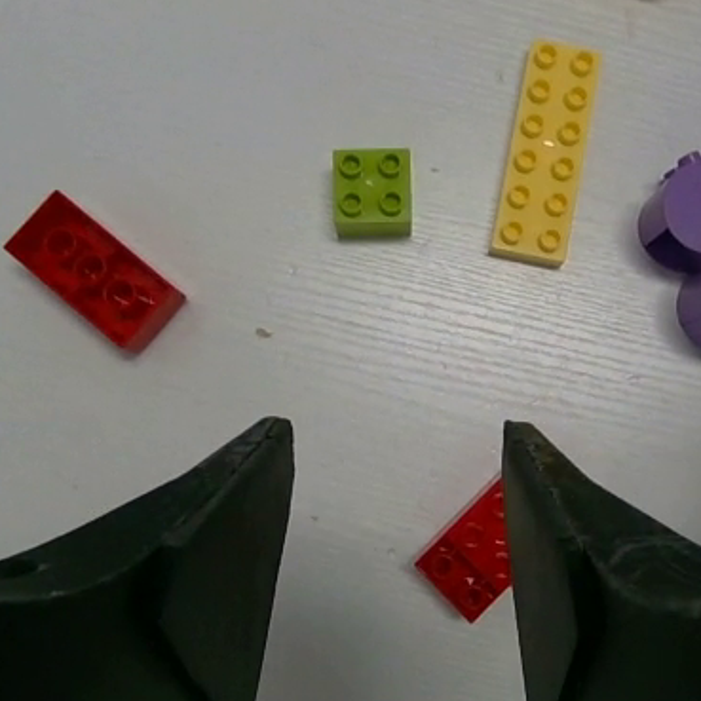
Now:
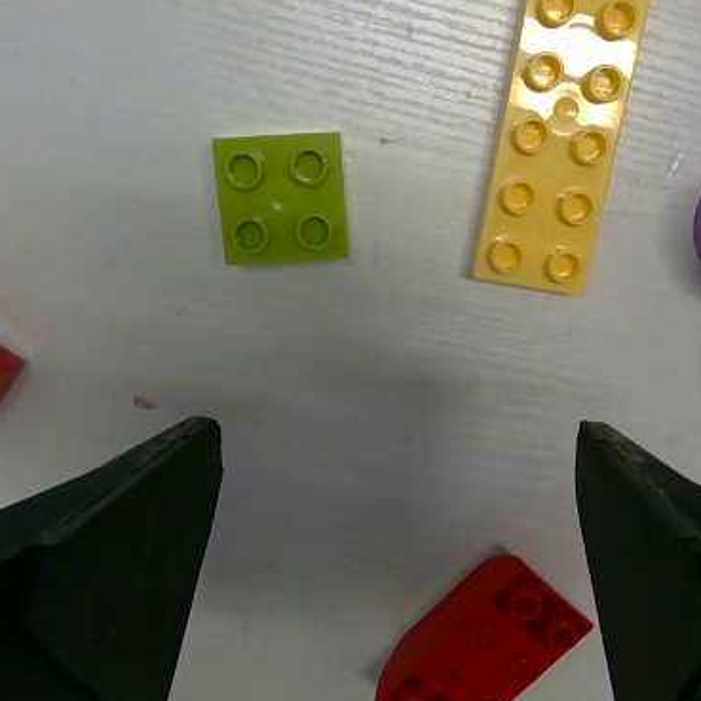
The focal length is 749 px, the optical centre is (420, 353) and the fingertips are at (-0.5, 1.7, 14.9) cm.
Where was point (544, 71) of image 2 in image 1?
[533, 125]
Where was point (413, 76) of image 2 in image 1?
[454, 131]
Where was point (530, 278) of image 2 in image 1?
[529, 247]
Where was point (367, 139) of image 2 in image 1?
[425, 167]
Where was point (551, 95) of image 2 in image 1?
[538, 139]
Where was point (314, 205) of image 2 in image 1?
[392, 186]
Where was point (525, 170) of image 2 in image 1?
[523, 180]
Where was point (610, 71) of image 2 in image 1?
[574, 127]
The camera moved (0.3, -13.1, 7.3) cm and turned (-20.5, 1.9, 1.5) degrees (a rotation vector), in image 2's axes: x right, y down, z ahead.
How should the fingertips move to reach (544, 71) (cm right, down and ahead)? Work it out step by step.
Match in image 1: (533, 125)
Lens distortion: small
Without the rotation = (533, 125) rotated by (20.5, -1.9, -1.5) degrees = (517, -222)
Parallax in y = -222 - 71 = -293 px
Pixels from centre = -222 - 353 = -575 px
Depth = (focal length * move down - pixels from centre * move ahead) / parallax = (749 * (-13.1) - (-575) * 7.3) / (-293) = (-9811.9 - (-4197.5)) / (-293) = -5614.4 / (-293) = 19.2 cm
Right of the camera = (x - centre x) * depth / focal length = (544 - 420) * 19.2 / 749 = 3.2 cm
Down from the camera = (y - centre y) * depth / focal length = (71 - 353) * 19.2 / 749 = -7.2 cm
From the fingertips = (right, down, depth) - fingertips = (3.2, -7.2, 19.2) - (-0.5, 1.7, 14.9) = (3.7, -8.9, 4.3) cm
Between the fingers? no
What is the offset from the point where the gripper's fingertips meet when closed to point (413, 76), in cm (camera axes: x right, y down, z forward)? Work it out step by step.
Match in image 1: (454, 131)
Lens distortion: small
Without the rotation = (454, 131) rotated by (20.5, -1.9, -1.5) degrees = (422, -212)
Parallax in y = -212 - 76 = -288 px
Pixels from centre = -212 - 353 = -565 px
Depth = (focal length * move down - pixels from centre * move ahead) / parallax = (749 * (-13.1) - (-565) * 7.3) / (-288) = (-9811.9 - (-4124.5)) / (-288) = -5687.4 / (-288) = 19.7 cm
Right of the camera = (x - centre x) * depth / focal length = (413 - 420) * 19.7 / 749 = -0.2 cm
Down from the camera = (y - centre y) * depth / focal length = (76 - 353) * 19.7 / 749 = -7.3 cm
From the fingertips = (right, down, depth) - fingertips = (-0.2, -7.3, 19.7) - (-0.5, 1.7, 14.9) = (0.3, -9.0, 4.8) cm
Between the fingers? no
